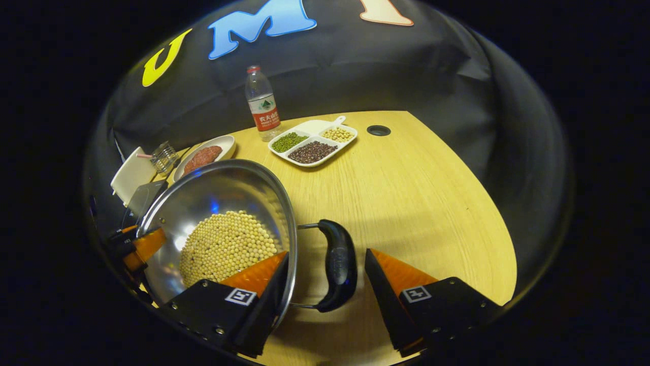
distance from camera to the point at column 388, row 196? About 19.7 cm.
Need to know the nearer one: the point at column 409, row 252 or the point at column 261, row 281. The point at column 261, row 281.
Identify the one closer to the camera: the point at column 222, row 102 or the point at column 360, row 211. The point at column 360, row 211.
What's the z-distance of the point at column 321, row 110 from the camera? About 42.2 cm.
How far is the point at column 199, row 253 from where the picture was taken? About 15.5 cm.
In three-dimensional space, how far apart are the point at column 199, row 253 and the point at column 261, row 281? About 15.4 cm.
